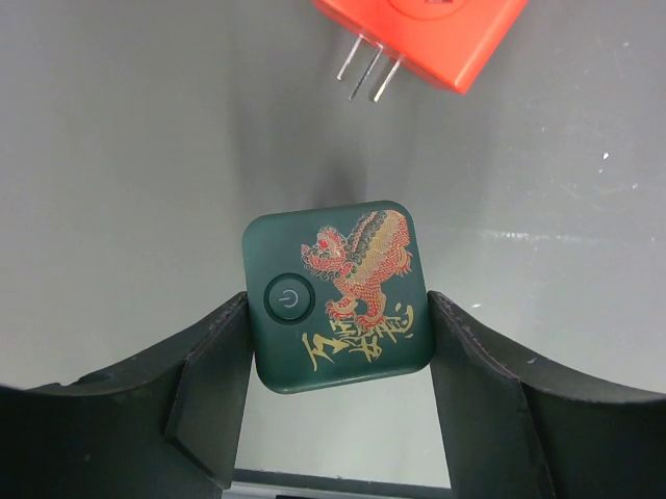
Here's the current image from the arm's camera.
- estimated depth of the spot at pixel <337, 38> (cm): 17.1
- the spot at pixel <301, 427> minus the spot at pixel <129, 111> depth (cm): 7.1
- the spot at pixel <378, 404> z-depth (cm): 24.9
- the spot at pixel <471, 213> to the spot at pixel <301, 427> straight line (cm): 17.2
- the spot at pixel <163, 140> z distance from camera (cm): 19.4
- camera proximity the spot at pixel <330, 344> vs the spot at pixel <471, 213>: spot at pixel <330, 344>
